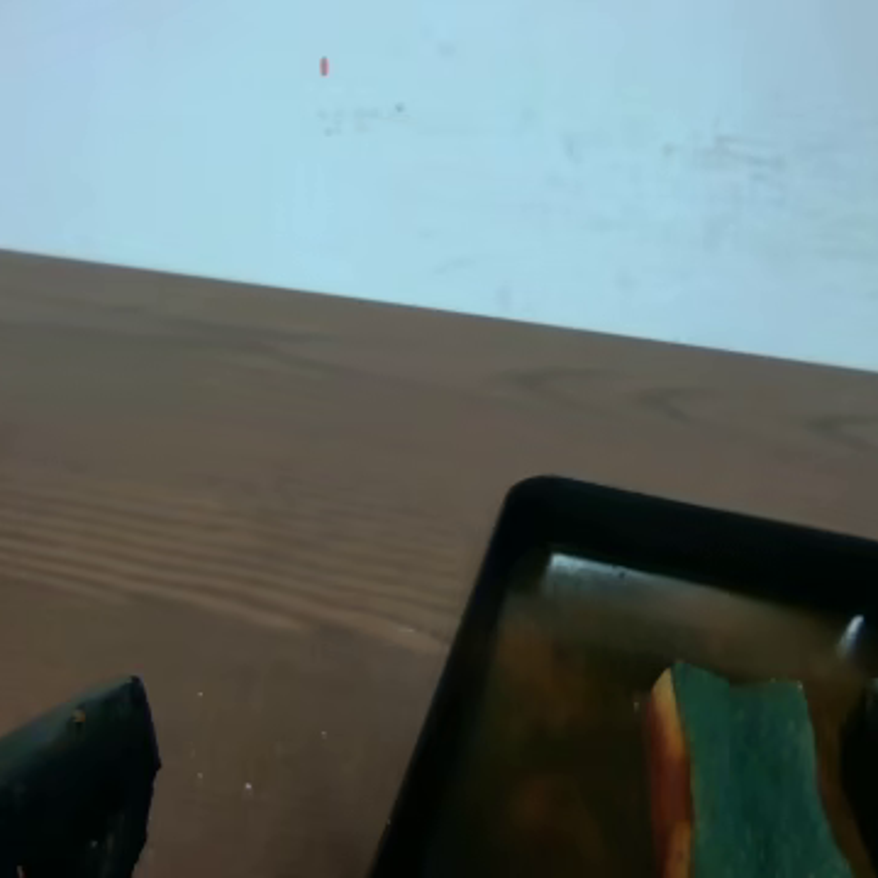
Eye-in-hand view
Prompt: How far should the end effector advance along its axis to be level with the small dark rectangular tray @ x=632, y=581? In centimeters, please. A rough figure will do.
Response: about 23 cm

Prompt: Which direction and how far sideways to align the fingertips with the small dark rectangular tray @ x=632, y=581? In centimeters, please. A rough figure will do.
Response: right: 6 cm

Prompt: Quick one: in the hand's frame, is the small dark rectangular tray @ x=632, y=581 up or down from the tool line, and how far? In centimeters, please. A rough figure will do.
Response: down: 14 cm

